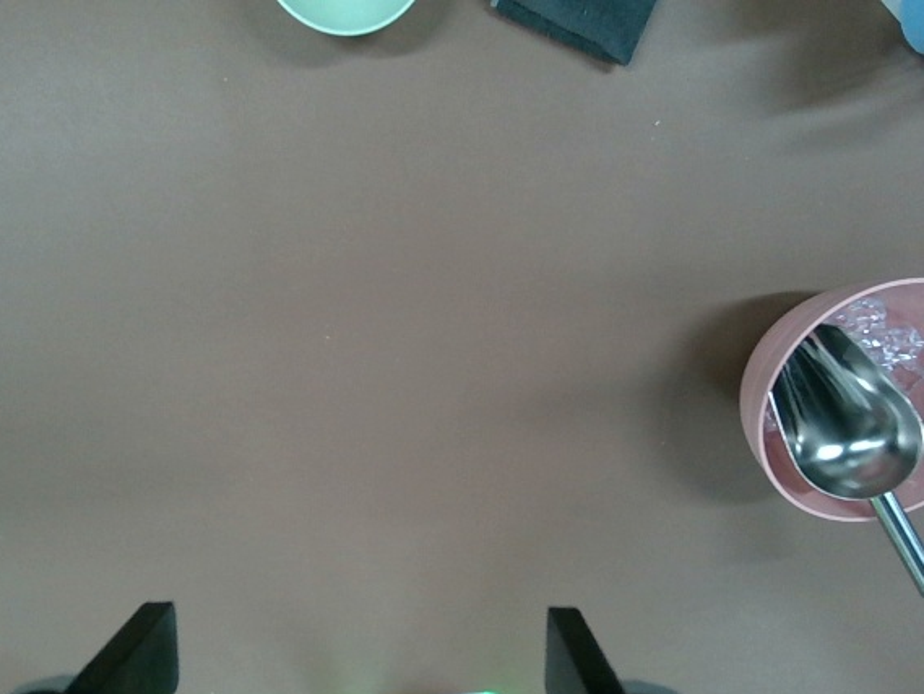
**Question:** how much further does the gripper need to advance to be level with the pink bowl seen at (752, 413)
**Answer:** 32 cm

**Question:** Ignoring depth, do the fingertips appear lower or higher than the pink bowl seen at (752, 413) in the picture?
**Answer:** lower

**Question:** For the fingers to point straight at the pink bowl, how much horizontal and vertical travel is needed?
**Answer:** 28 cm to the right, then 1 cm up

